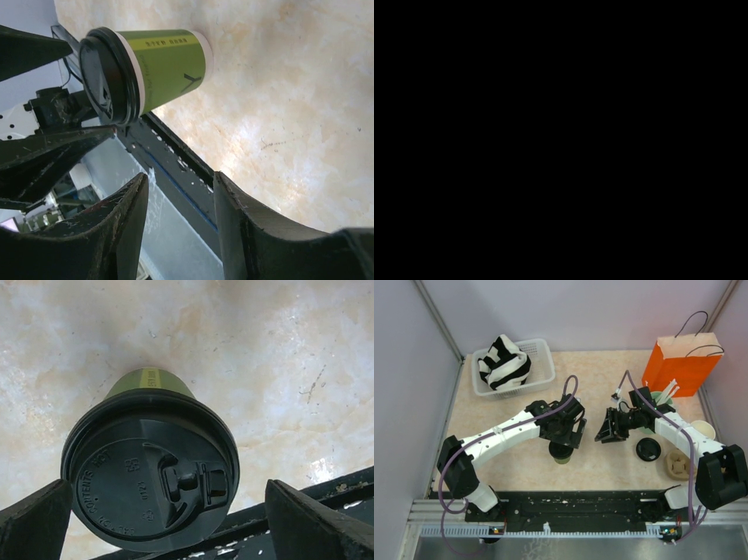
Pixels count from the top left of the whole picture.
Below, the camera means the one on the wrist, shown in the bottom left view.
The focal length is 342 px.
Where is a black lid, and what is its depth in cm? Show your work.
Pixel: (150, 470)
Opposite edges: (90, 409), (213, 532)
Span in pixels = √((213 − 90)² + (532 − 409)²) = 174 px
Actual span ≈ 8.6 cm
Depth = focal length × actual span ÷ span in pixels = 342 × 8.6 ÷ 174 = 16.9 cm
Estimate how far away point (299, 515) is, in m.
0.11
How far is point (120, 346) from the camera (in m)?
0.25
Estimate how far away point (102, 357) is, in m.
0.25
